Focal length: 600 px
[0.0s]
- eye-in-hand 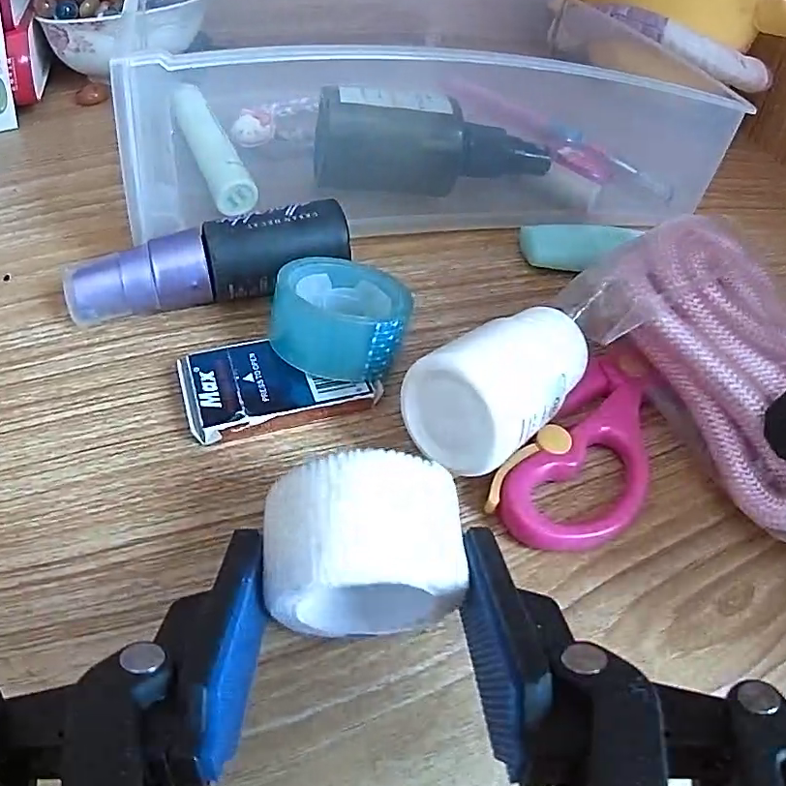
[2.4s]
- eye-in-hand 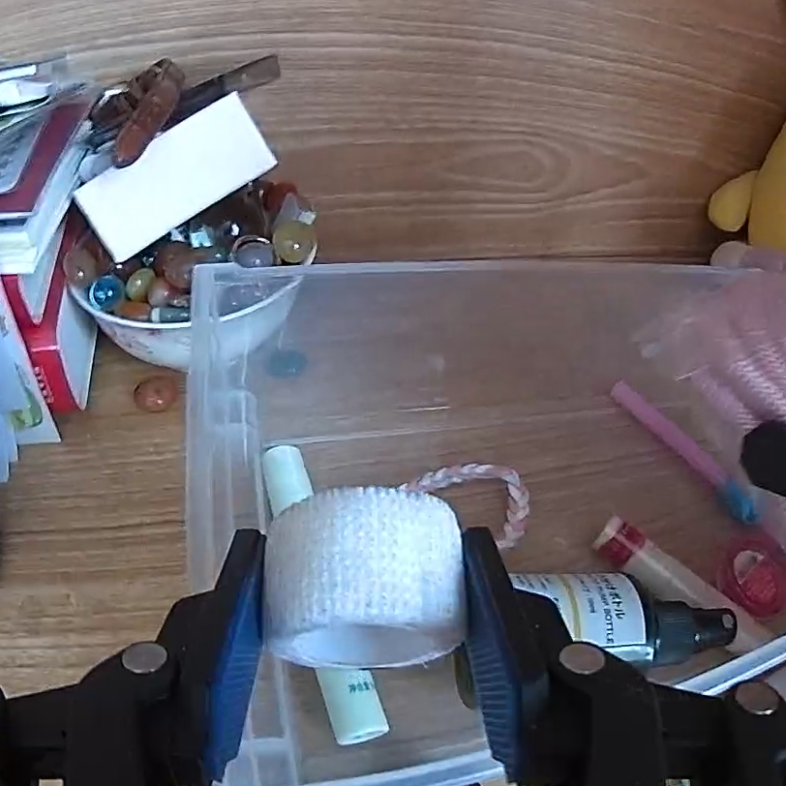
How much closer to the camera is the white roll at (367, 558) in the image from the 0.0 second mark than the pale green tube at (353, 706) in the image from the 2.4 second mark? 5.5cm
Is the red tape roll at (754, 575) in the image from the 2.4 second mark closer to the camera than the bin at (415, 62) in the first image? no
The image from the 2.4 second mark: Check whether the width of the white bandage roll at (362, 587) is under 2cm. no
